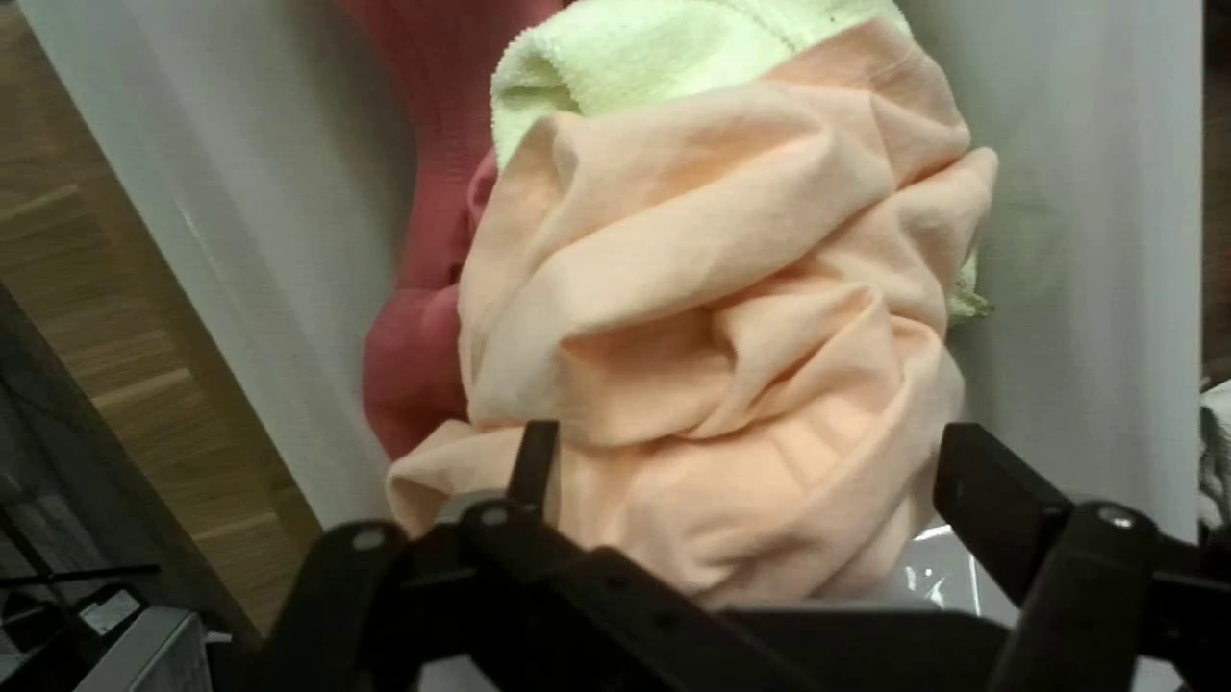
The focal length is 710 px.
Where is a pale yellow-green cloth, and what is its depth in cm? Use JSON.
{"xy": [626, 54], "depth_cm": 19.1}
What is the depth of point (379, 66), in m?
0.263
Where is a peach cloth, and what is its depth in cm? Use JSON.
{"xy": [724, 238], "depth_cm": 15.8}
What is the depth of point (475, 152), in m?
0.252
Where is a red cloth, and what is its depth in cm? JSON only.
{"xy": [442, 39], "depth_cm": 24.0}
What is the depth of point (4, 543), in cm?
169.5
